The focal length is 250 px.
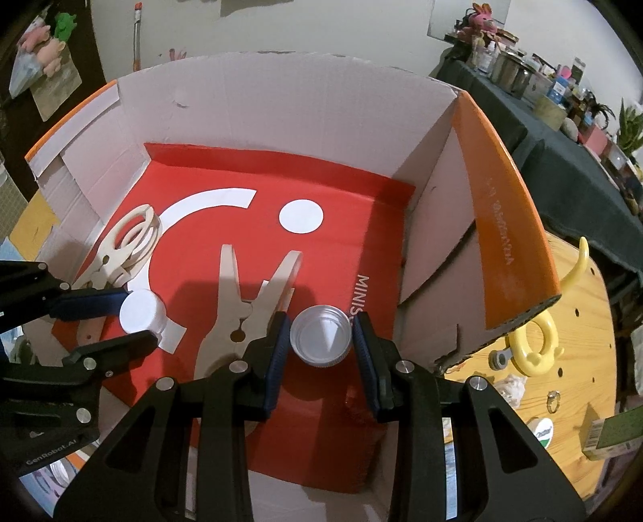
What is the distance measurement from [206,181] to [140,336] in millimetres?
144

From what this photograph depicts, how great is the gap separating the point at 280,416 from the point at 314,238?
115 mm

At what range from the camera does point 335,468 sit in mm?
90

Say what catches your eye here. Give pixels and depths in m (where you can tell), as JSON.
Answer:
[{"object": "box", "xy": [281, 117], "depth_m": 0.151}, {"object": "wooden table", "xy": [583, 361]}, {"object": "small carton", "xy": [603, 434]}, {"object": "silver lid", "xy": [320, 335], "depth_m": 0.121}, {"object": "ring", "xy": [553, 400]}, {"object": "yellow hook toy", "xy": [535, 345]}]

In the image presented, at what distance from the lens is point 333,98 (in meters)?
0.132

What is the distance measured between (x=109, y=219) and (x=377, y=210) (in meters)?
0.247

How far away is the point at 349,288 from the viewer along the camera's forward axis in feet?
0.498

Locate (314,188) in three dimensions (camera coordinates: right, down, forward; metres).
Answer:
(-0.004, -0.054, 0.193)

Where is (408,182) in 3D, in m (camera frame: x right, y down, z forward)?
(0.065, -0.054, 0.168)

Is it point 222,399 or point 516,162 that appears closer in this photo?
point 222,399

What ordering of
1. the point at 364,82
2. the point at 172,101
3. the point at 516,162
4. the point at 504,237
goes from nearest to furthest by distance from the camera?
1. the point at 504,237
2. the point at 364,82
3. the point at 172,101
4. the point at 516,162

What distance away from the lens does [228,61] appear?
0.119m

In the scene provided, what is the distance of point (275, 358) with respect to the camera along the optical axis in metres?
0.086

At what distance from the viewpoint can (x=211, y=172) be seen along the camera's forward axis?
0.656 ft

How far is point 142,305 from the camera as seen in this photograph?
0.394 ft

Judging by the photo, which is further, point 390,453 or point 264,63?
point 264,63

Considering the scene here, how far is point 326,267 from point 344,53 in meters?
0.997

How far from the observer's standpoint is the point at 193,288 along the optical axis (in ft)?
0.475
